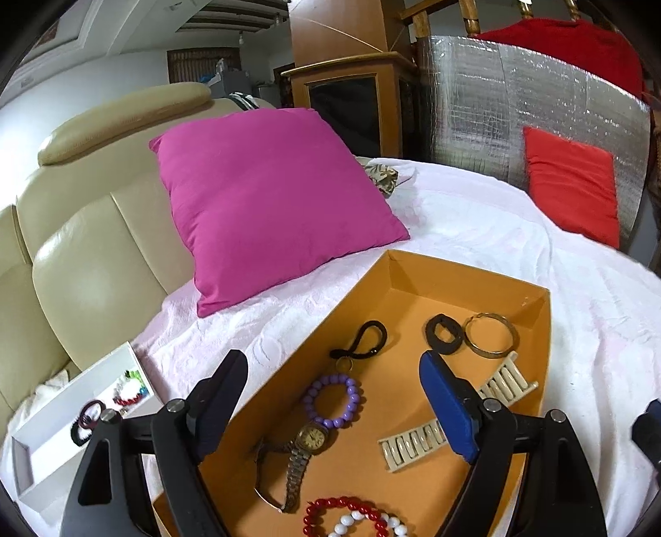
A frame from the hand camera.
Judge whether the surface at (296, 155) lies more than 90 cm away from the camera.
No
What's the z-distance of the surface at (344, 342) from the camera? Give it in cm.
26.0 cm
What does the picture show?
A black gripper is held over an open box of bracelets, a watch and a hair clip, with cushions and a cream leather seat behind it.
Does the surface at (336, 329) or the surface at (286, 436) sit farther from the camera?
The surface at (336, 329)
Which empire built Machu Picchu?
The Inca Empire built Machu Picchu.
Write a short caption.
A robot gripper reaches over a box of bracelets and other accessories.
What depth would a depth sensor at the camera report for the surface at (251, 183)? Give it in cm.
34.1 cm
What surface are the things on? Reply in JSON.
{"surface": "white cloth"}
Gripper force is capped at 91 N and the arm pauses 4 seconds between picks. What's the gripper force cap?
The gripper force is capped at 91 N.
